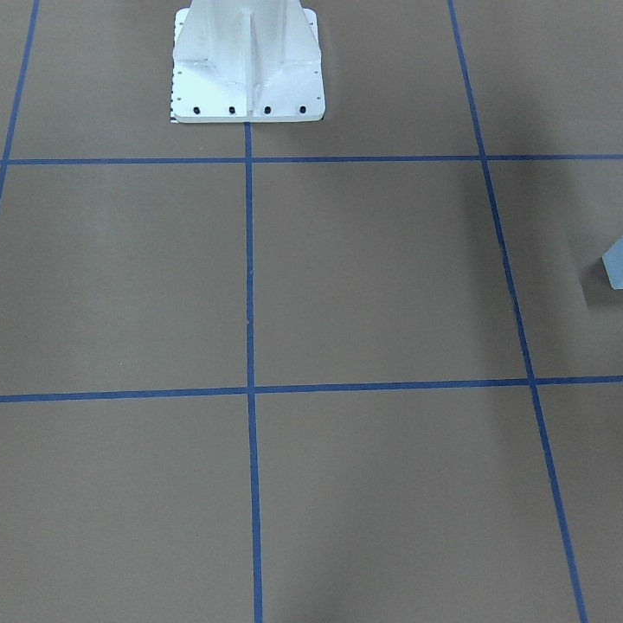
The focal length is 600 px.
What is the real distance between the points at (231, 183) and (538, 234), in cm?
50.4
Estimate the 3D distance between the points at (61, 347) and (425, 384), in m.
0.52
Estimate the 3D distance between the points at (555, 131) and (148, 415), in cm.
84.3
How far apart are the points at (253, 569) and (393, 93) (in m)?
0.82
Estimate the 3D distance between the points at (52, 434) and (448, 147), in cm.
77.2
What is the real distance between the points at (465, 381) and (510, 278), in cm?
19.2
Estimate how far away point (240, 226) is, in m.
0.94
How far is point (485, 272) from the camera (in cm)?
92.9
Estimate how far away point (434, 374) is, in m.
0.85
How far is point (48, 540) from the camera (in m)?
0.75
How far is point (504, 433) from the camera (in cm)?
82.6
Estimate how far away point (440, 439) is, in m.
0.82
